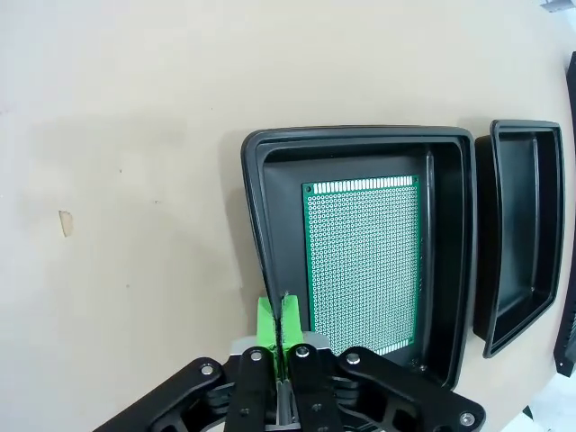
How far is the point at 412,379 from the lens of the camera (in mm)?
84

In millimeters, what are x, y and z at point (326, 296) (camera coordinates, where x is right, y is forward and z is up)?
(22, 171, -41)

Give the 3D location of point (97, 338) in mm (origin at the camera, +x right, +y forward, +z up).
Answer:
(-94, 136, -60)

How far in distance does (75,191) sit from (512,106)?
326mm

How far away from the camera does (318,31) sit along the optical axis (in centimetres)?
15.7

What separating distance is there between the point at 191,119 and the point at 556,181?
314mm

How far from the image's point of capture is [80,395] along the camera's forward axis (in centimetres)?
13.4

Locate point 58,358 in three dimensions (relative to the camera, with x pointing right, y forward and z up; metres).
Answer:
(-0.118, 0.129, -0.072)

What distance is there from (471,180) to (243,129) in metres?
0.130

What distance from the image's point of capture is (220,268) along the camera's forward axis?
0.510 feet

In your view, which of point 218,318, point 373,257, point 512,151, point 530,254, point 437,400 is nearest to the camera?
point 437,400

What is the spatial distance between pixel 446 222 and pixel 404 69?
0.324ft

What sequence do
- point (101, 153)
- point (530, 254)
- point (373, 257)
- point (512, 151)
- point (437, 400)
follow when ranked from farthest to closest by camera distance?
point (530, 254) → point (512, 151) → point (373, 257) → point (101, 153) → point (437, 400)

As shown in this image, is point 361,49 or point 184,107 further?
point 361,49

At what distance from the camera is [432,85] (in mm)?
189

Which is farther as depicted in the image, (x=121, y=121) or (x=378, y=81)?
(x=378, y=81)

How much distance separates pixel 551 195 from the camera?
240 mm

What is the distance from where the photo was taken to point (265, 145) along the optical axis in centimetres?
12.7

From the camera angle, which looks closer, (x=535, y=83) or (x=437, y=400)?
(x=437, y=400)

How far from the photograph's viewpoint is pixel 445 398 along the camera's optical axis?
0.242 feet

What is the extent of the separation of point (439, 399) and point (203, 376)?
0.231 feet

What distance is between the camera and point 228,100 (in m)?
0.146
